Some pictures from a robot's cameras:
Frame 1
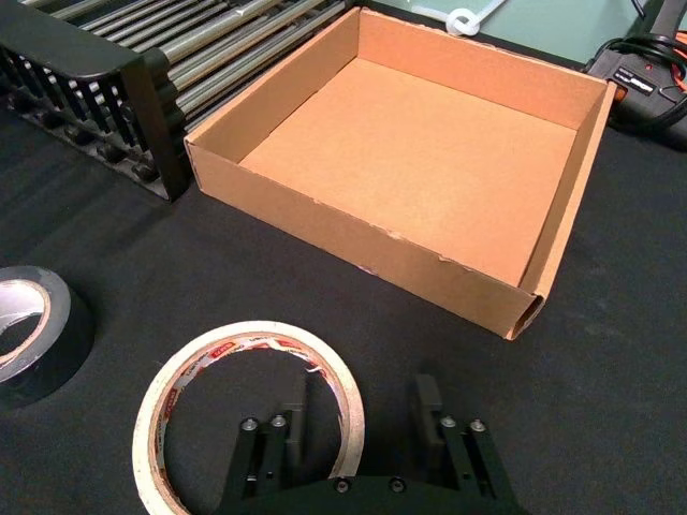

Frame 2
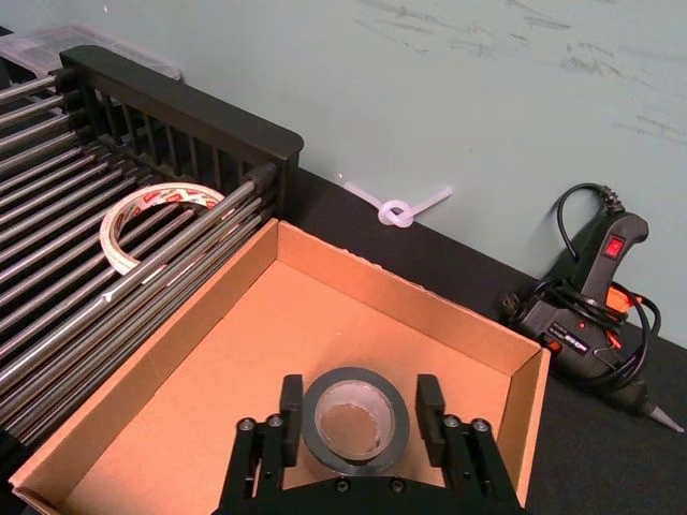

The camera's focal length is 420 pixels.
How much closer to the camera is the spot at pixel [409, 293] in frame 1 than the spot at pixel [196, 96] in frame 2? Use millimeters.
86 mm.
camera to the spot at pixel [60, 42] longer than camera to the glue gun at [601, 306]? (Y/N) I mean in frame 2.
Y.
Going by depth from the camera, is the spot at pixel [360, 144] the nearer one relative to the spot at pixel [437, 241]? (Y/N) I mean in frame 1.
N.
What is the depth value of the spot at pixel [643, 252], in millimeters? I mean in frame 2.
292 mm.
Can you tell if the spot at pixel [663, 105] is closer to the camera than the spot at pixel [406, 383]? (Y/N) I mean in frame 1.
N.
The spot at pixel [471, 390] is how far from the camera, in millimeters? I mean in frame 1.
190 mm.
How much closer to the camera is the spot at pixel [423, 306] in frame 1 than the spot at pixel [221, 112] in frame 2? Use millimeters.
79 mm.
